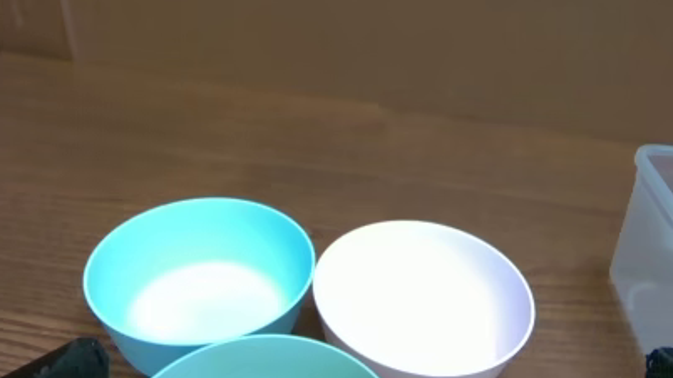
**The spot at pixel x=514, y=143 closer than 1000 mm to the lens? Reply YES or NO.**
YES

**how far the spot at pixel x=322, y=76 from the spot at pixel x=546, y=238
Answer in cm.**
31.4 cm

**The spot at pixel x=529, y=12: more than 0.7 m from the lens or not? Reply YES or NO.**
NO

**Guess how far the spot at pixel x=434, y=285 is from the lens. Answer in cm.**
34.6 cm

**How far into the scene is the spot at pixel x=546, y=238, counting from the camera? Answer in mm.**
416 mm

